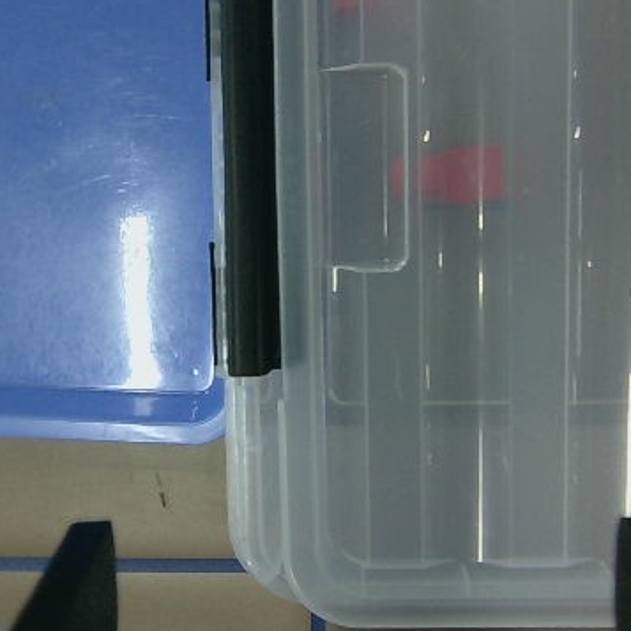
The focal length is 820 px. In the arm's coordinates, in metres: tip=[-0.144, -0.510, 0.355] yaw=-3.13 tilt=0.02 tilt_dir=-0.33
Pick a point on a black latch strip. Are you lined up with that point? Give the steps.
Black latch strip: pixel (253, 336)
Spot straight below the gripper: (339, 270)
Error right in the image ≈ -0.039 m
Error up in the image ≈ -0.003 m
Image right, in the arm's axes = (cos(yaw), sin(yaw)) = (cos(-3.13), sin(-3.13)) = (-1.000, -0.012)
Image up, in the arm's axes = (-sin(yaw), cos(yaw)) = (0.012, -1.000)
Move = error right × image right + error up × image up = -0.039 × (-1.000, -0.012) + (-0.003) × (0.012, -1.000) = (0.039, 0.003) m
New position = tip + move = (-0.144, -0.510) + (0.039, 0.003) = (-0.105, -0.507) m
Distance to move = √(0.039² + 0.003²) = 0.039 m
Lined up (within 0.02 m)? 0.039 ≥ 0.02, so no
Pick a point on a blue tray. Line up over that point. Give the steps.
Blue tray: pixel (13, 119)
Spot straight below the gripper: (339, 270)
Error right in the image ≈ -0.200 m
Error up in the image ≈ 0.096 m
Image right, in the arm's axes = (cos(yaw), sin(yaw)) = (cos(-3.13), sin(-3.13)) = (-1.000, -0.012)
Image up, in the arm's axes = (-sin(yaw), cos(yaw)) = (0.012, -1.000)
Move = error right × image right + error up × image up = -0.200 × (-1.000, -0.012) + 0.096 × (0.012, -1.000) = (0.201, -0.094) m
New position = tip + move = (-0.144, -0.510) + (0.201, -0.094) = (0.057, -0.604) m
Distance to move = √(0.201² + (-0.094)²) = 0.222 m
Lined up to begin with (within 0.02 m)? 0.222 ≥ 0.02, so no
